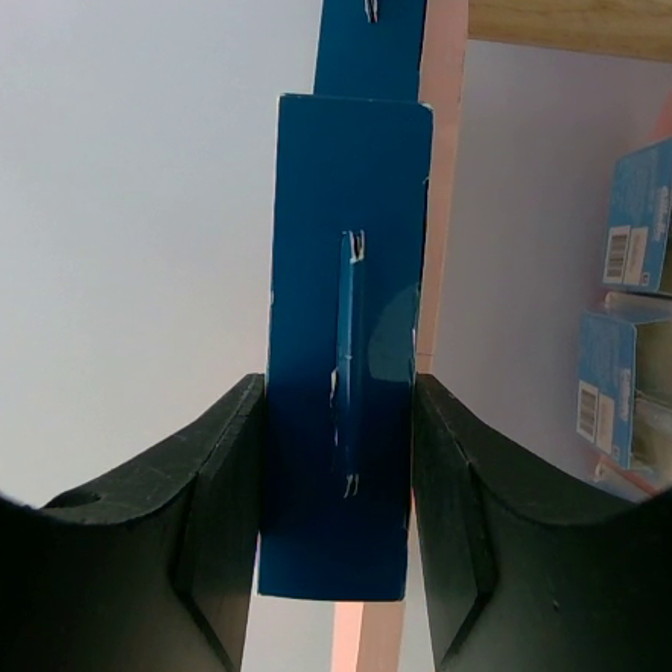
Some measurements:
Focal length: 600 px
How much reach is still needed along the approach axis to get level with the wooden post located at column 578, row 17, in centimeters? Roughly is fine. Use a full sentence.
Along the gripper's pointing direction, the wooden post located at column 578, row 17 lies ahead of the fingertips by 20 centimeters.

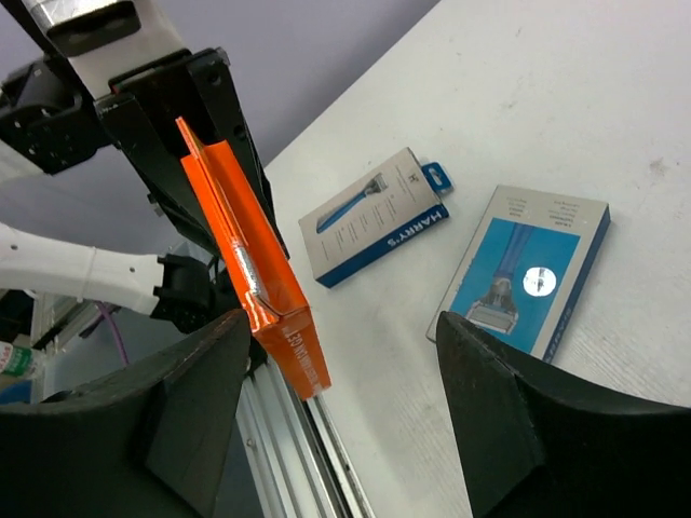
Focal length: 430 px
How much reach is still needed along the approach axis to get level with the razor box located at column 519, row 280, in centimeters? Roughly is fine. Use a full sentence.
Along the gripper's pointing direction, the razor box located at column 519, row 280 lies ahead of the fingertips by 17 centimeters.

